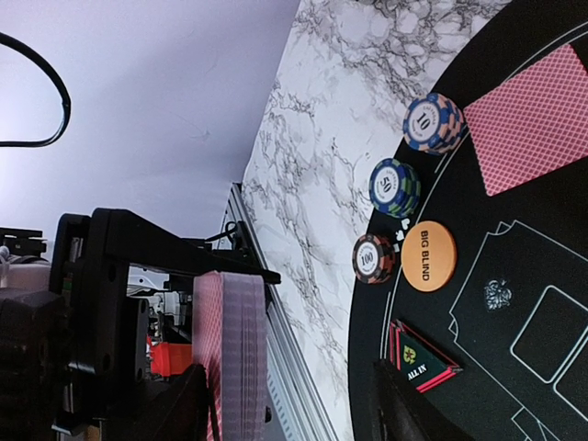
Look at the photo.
Depth difference? the spot at 47,151 vs. the spot at 279,311. Answer in cm. A rough figure will do. Format: JSON
=> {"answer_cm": 9}
Length of the straight line joining the spot at 78,373 and the spot at 279,311 (cm)? A rough figure will do. Format: JSON
=> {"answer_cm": 34}
Compared with the spot at 403,257, is the spot at 78,373 closer to the camera? Format: JSON
=> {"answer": true}
How far does the camera sit from the spot at 138,335 (cm)? A rough figure will do. Format: JSON
=> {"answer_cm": 15}
